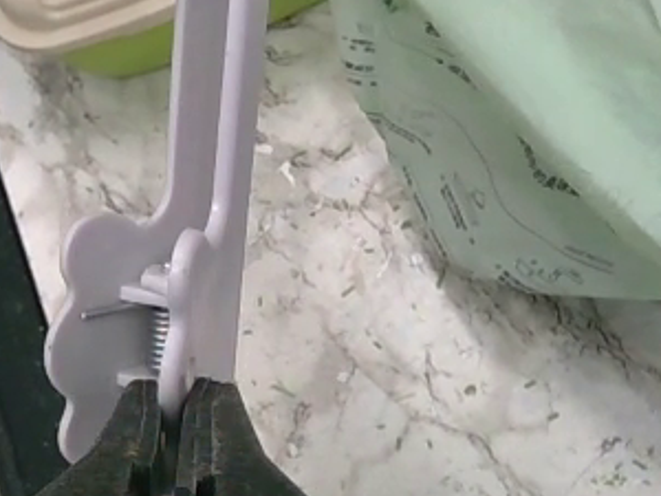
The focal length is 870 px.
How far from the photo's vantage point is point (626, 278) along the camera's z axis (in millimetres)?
341

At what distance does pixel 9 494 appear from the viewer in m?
0.485

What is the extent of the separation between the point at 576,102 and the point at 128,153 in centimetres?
34.4

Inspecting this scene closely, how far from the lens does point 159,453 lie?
110 mm

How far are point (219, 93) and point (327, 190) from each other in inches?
14.12

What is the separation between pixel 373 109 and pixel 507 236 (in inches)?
3.82

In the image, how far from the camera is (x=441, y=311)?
0.457 meters

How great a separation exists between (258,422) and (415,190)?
0.151 metres

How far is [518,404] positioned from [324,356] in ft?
0.334

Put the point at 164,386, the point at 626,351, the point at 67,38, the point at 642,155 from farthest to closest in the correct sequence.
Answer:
the point at 67,38
the point at 626,351
the point at 642,155
the point at 164,386

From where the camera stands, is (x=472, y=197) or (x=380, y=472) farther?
(x=380, y=472)

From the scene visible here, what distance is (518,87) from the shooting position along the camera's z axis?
287mm

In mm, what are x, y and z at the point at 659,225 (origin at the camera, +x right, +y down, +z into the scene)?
(100, -6, 280)

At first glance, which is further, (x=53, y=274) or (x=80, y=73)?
(x=80, y=73)

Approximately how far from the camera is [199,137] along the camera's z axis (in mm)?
147

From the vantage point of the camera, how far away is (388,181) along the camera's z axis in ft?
1.625

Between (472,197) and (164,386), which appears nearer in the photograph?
(164,386)

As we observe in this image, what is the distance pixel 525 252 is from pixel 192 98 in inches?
9.26

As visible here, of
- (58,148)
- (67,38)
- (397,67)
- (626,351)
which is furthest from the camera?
(58,148)

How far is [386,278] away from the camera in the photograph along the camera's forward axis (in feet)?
1.550

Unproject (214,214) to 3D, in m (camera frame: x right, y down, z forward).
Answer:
(-0.020, -0.006, 0.149)

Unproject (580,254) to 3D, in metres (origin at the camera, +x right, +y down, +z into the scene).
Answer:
(0.093, 0.003, 0.341)

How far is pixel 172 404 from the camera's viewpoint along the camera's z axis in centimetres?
13.0
